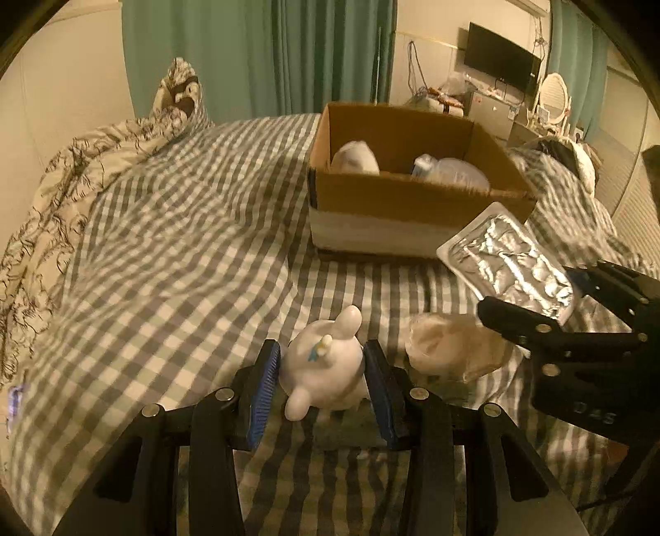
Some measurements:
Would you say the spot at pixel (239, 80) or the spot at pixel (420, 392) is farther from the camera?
The spot at pixel (239, 80)
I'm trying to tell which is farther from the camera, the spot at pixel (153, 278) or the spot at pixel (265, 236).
The spot at pixel (265, 236)
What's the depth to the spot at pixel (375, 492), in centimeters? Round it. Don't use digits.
Twelve centimetres
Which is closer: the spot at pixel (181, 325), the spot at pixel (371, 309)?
The spot at pixel (181, 325)
